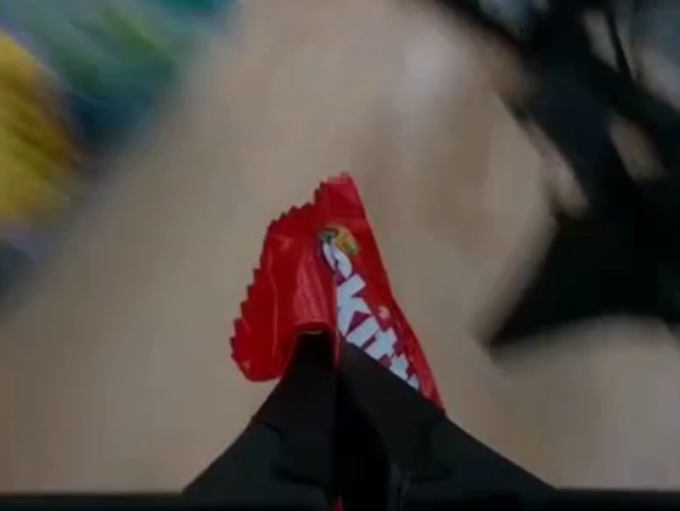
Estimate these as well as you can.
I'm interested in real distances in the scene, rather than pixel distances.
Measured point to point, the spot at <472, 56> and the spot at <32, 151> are 14.2 in apart.
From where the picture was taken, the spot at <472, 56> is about 18.0 in away.
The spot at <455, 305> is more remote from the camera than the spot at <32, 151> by 4.9 in.
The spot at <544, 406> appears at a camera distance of 11.9 in.
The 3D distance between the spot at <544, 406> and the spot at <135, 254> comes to 8.6 in.
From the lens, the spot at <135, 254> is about 9.1 in away.
